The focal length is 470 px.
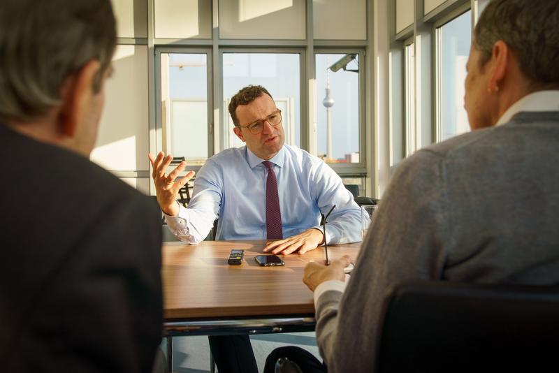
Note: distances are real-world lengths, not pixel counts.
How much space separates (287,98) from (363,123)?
3.31 ft

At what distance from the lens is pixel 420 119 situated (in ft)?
16.1

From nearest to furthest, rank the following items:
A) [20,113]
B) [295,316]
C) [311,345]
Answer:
[20,113], [295,316], [311,345]

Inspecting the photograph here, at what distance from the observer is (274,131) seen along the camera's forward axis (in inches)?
97.0

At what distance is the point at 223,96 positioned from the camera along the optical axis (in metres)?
5.79

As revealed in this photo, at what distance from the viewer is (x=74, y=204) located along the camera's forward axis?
485 millimetres

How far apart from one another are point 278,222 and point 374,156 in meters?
3.69

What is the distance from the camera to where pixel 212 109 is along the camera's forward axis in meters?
5.73

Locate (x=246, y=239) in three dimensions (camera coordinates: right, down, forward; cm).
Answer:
(-15, 25, 217)

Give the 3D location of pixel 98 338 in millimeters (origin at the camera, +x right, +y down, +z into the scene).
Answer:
(-185, 155, 482)

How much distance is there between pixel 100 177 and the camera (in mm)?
518

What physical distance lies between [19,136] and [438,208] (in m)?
0.56

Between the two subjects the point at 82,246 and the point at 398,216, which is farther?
the point at 398,216

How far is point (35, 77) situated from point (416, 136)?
472 cm

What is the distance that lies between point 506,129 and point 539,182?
0.10 meters

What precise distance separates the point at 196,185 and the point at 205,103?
3.54m

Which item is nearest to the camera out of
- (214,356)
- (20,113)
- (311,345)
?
(20,113)

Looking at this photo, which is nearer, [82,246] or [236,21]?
[82,246]

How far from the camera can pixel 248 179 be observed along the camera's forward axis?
2469 mm

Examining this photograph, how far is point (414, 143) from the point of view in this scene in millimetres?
5027

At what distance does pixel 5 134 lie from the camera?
19.9 inches

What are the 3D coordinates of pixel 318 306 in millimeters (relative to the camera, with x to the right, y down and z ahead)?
(86, 264, 1039)

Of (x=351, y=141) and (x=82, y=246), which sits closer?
(x=82, y=246)
